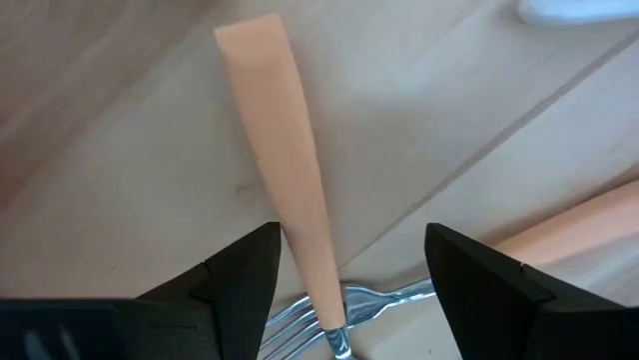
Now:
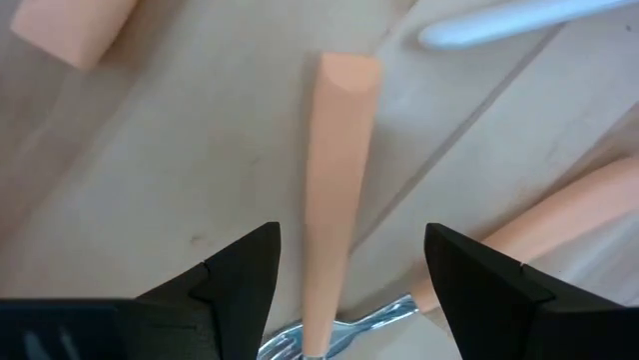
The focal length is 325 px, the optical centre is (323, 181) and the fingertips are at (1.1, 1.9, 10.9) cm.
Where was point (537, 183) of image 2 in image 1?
[590, 181]
